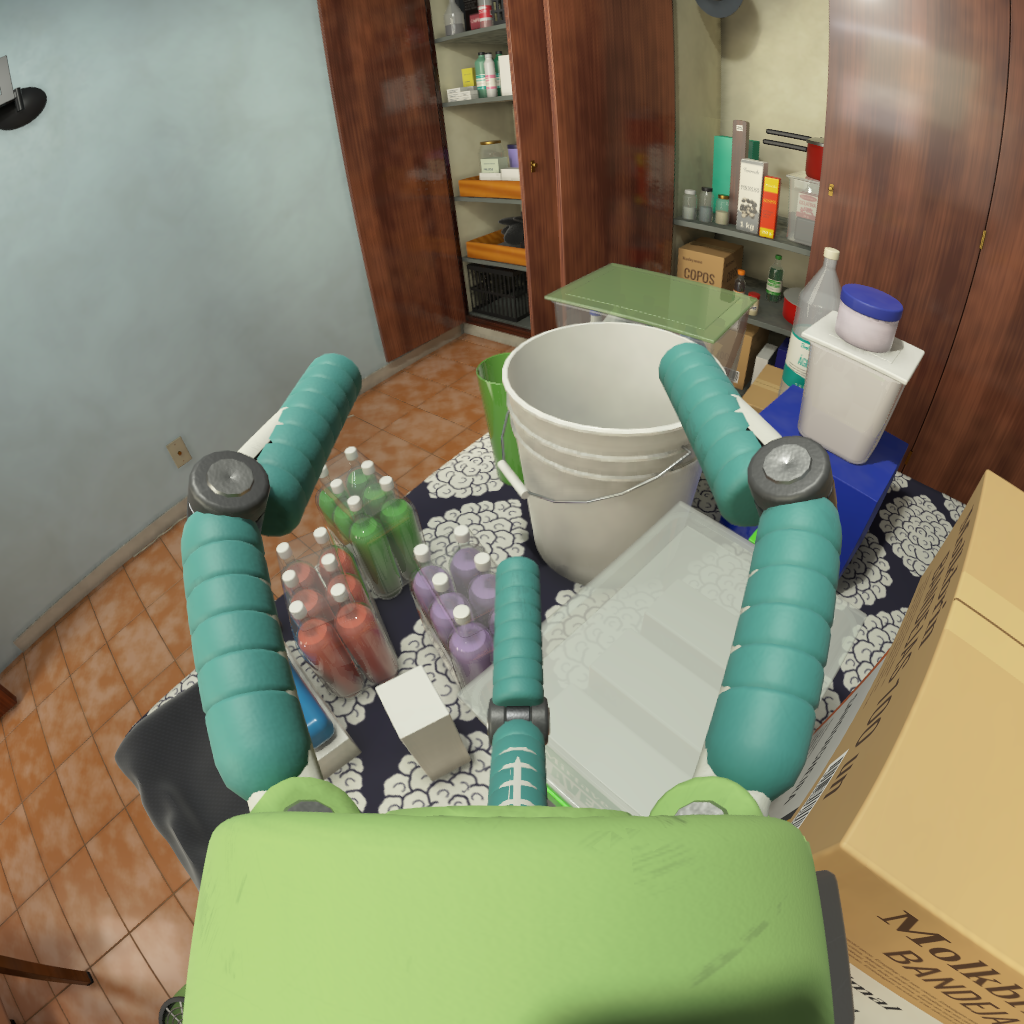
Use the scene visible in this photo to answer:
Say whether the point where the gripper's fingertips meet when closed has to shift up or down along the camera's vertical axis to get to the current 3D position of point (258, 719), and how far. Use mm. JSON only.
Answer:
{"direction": "down", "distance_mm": 38}

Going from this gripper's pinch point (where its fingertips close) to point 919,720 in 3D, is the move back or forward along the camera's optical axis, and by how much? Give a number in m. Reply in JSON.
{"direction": "forward", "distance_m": 0.066}

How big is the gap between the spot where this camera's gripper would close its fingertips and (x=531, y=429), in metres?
0.553

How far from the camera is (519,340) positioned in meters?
2.588

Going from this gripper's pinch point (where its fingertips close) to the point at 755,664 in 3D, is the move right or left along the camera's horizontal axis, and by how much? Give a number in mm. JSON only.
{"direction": "right", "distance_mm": 30}

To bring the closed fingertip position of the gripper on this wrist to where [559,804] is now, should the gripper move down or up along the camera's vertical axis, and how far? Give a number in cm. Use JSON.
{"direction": "down", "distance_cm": 26.0}

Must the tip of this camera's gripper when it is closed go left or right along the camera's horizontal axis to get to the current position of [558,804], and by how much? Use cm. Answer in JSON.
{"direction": "right", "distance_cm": 4.0}

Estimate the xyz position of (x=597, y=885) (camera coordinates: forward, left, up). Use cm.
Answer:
(3.1, -0.6, -2.7)

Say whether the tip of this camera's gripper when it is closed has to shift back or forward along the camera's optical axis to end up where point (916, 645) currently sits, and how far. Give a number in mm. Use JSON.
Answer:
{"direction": "forward", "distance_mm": 148}

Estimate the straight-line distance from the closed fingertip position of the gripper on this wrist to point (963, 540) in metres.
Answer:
0.384

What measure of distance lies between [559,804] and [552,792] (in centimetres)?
1.3

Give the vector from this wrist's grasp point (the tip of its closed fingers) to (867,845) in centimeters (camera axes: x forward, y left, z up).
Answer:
(3.1, -15.6, -15.9)

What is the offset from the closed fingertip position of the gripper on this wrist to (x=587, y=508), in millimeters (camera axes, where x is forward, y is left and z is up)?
(582, -103, -7)

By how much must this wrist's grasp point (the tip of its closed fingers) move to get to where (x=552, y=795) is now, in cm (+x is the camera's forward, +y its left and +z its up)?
(26.8, -3.4, -25.1)

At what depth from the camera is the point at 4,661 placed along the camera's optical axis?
134.2 cm

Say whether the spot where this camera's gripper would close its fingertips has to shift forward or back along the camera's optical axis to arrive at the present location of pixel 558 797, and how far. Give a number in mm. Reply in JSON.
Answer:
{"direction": "forward", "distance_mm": 266}

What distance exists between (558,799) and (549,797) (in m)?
0.018

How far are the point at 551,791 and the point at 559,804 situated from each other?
1.4 centimetres

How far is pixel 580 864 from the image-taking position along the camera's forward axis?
0.104ft

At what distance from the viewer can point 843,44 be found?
85.5cm
